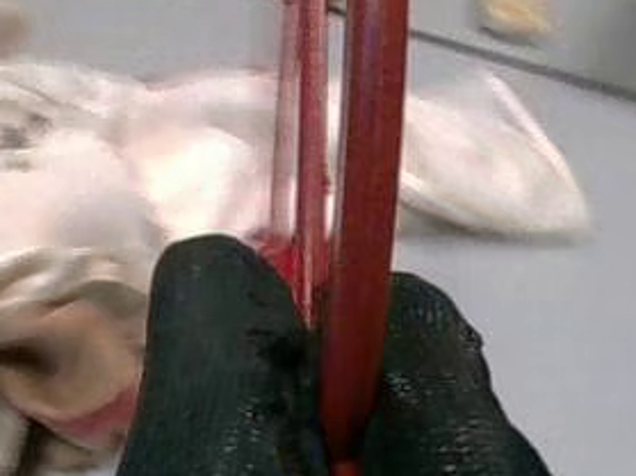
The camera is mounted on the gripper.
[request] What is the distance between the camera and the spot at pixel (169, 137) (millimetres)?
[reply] Depth: 451 millimetres.
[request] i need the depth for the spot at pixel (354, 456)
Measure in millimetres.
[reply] The camera is 70 millimetres from the spot at pixel (354, 456).
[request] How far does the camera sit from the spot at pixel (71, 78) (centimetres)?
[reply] Estimated at 43.9 centimetres.
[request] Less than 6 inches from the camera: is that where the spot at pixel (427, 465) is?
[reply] yep
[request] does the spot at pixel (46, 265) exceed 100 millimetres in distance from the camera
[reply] yep
